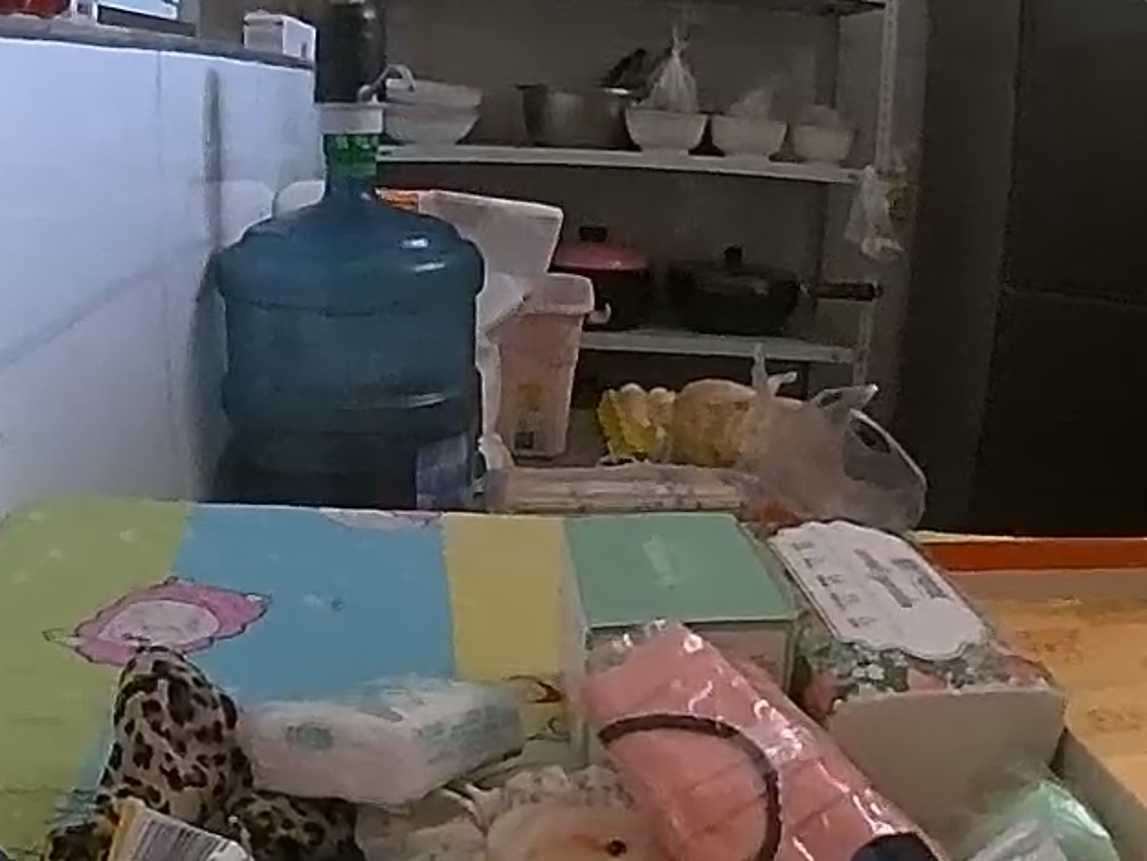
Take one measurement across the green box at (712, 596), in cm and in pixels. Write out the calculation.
True span ≈ 7.2 cm
Edges: (571, 583), (797, 605)
Span in pixels = √((797 − 571)² + (605 − 583)²) = 227 px
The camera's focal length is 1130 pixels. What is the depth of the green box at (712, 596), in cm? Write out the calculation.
Depth = focal length × true span ÷ span in pixels = 1130 × 7.2 ÷ 227 = 35.8 cm
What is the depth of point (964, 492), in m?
1.962
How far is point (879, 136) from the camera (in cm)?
186.5
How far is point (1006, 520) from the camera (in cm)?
195.1
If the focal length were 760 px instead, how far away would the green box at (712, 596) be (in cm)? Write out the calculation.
Depth = focal length × true span ÷ span in pixels = 760 × 7.2 ÷ 227 = 24.1 cm
